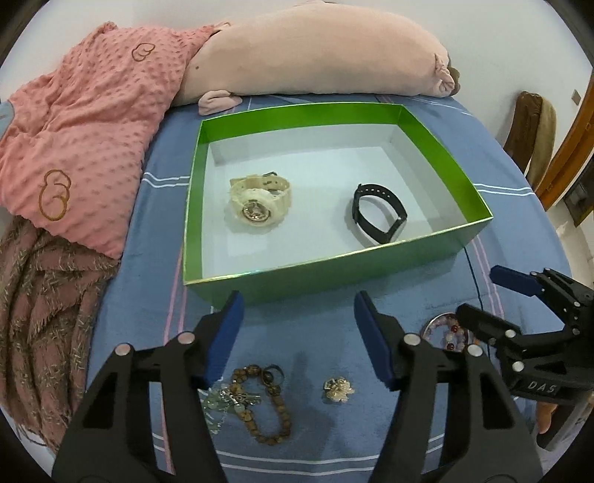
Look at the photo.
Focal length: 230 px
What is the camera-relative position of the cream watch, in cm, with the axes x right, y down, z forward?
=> (-3.3, -3.3, 20.9)
